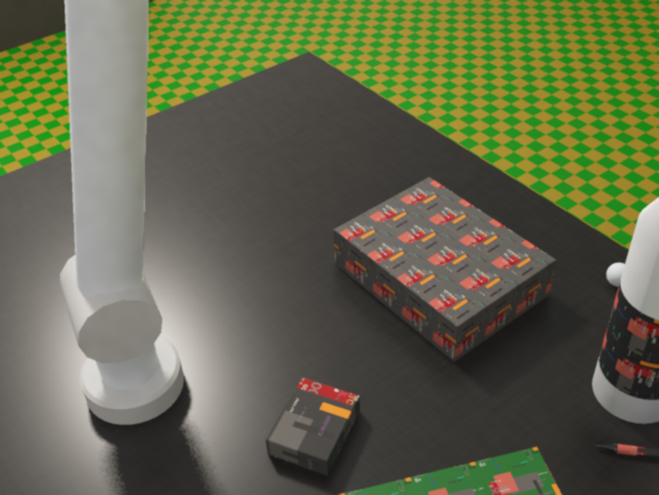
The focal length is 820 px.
[request] delta depth pixel (x=165, y=121) vs the box seen at (x=313, y=426)?
[reply] 0.488 metres
[request] Going by depth from the camera, is pixel (x=619, y=399) the nearer one relative to pixel (x=432, y=170)?
[reply] Yes
[request] If I'm looking through this camera, how far away is pixel (x=432, y=214)?
[reply] 1.042 metres
[request] Which object lies further away from the lens, pixel (x=29, y=192) or pixel (x=530, y=358)?
[reply] Pixel (x=29, y=192)
[request] Tell me the distance between the camera and pixel (x=63, y=255).
[reply] 1.098 metres
